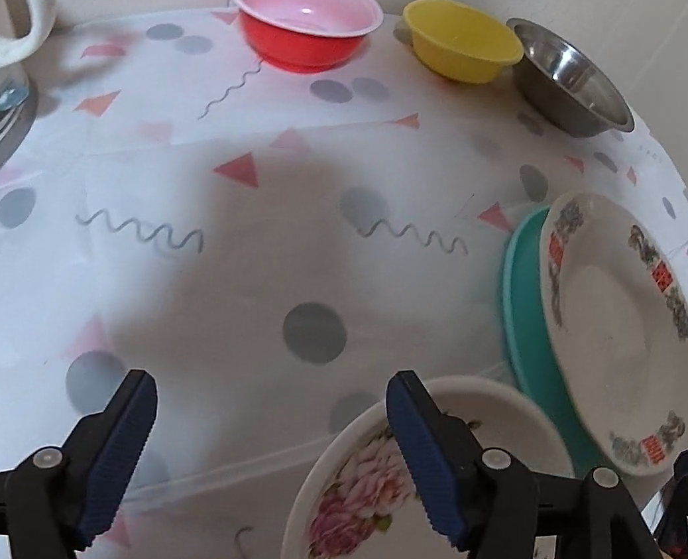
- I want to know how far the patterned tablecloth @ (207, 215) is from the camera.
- The patterned tablecloth @ (207, 215) is at a depth of 198 mm.
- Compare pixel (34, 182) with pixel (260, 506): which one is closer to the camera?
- Checking pixel (34, 182) against pixel (260, 506), the one with less depth is pixel (260, 506).
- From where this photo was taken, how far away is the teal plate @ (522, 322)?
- The image puts the teal plate @ (522, 322) at a depth of 211 mm.
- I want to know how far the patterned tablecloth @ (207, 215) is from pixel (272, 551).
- The segment joining the patterned tablecloth @ (207, 215) and pixel (272, 551) has a length of 164 mm.
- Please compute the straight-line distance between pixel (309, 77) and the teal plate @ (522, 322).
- The straight-line distance between pixel (309, 77) and the teal plate @ (522, 322) is 220 mm.
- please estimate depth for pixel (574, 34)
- The depth of pixel (574, 34) is 519 mm.
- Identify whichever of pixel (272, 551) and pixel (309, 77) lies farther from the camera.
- Of pixel (272, 551) and pixel (309, 77), the camera is farther from pixel (309, 77).
